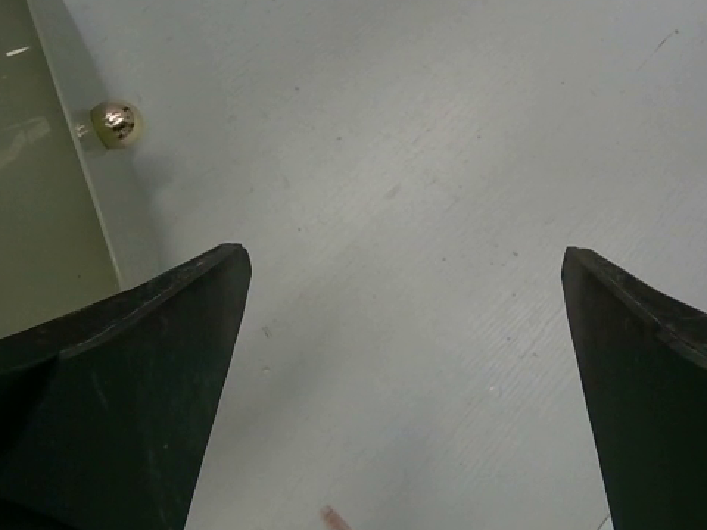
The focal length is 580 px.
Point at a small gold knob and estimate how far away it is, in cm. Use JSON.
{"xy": [115, 119], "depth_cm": 27.2}
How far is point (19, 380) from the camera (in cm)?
6.8
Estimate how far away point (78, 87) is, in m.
0.300
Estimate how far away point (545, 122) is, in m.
0.353
